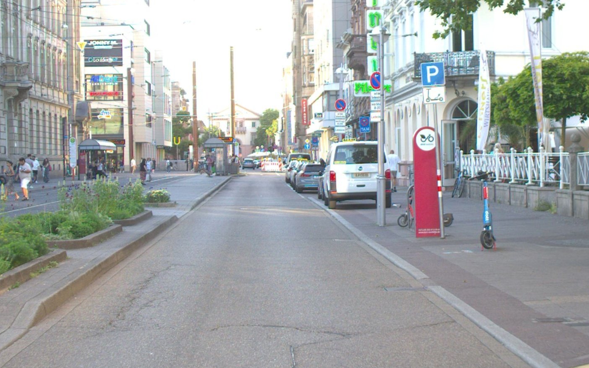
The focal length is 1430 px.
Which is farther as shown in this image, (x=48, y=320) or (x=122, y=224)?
(x=122, y=224)

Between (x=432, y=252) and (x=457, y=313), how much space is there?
923 centimetres

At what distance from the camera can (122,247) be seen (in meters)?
22.7

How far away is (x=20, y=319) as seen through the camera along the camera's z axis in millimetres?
13189

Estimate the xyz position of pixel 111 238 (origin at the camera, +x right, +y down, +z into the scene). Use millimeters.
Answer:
(-2954, 873, 23109)

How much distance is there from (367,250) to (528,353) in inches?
532

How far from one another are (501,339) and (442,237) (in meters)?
14.2

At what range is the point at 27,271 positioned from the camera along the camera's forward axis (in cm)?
1713

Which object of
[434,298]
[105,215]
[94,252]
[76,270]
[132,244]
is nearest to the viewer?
[434,298]

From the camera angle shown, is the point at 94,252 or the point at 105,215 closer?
the point at 94,252

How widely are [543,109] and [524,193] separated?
9.16ft

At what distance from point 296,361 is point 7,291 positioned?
163 inches

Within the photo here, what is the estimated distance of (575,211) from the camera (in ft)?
109

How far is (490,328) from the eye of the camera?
13.4 m

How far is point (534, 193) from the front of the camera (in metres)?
38.1

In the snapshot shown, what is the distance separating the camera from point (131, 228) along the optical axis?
26.4 metres

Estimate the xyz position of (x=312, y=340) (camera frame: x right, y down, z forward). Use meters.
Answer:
(0.15, 1.33, 12.26)

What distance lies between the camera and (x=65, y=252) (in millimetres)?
19300

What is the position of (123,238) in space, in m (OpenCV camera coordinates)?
(-2.94, 0.94, 24.64)

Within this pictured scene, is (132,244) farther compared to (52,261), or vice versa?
(132,244)

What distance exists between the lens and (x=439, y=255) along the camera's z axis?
901 inches

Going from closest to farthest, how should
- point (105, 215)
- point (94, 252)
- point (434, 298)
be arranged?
point (434, 298) → point (94, 252) → point (105, 215)

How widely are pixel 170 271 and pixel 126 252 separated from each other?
6.00 ft
